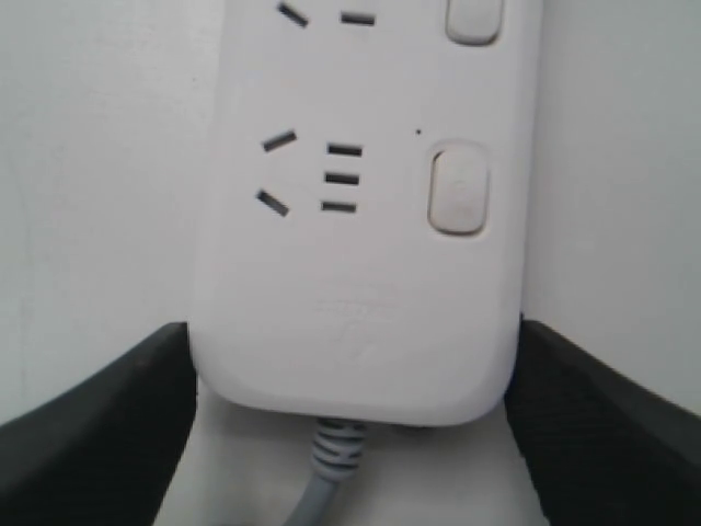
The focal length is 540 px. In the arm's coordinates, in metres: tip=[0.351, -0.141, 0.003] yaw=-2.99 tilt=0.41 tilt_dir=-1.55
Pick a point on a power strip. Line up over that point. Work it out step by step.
Power strip: pixel (362, 258)
Going straight down, the gripper lands at: (356, 382)
Error right in the image ≈ 0.000 m
Error up in the image ≈ 0.027 m
Image right, in the arm's axes = (cos(yaw), sin(yaw)) = (cos(-2.99), sin(-2.99)) = (-0.989, -0.151)
Image up, in the arm's axes = (-sin(yaw), cos(yaw)) = (0.151, -0.989)
Move = error right * image right + error up * image up = 0.000 * (-0.989, -0.151) + 0.027 * (0.151, -0.989) = (0.004, -0.027) m
New position = tip + move = (0.351, -0.141) + (0.004, -0.027) = (0.355, -0.168) m
Length of the move = sqrt(0.004^2 + (-0.027)^2) = 0.027 m
Lined up to begin with (within 0.02 m)? 0.027 >= 0.02, so no
